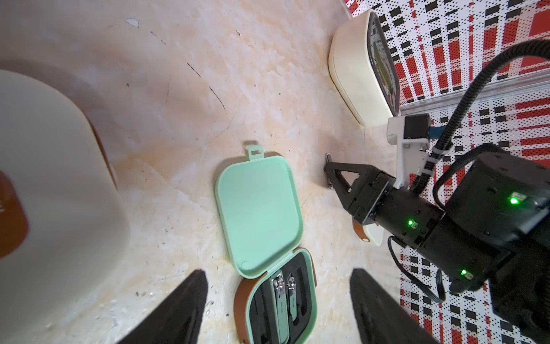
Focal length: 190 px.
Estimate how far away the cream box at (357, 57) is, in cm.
33.6
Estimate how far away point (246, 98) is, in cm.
20.8
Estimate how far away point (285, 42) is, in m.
0.259
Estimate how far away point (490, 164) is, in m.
0.166
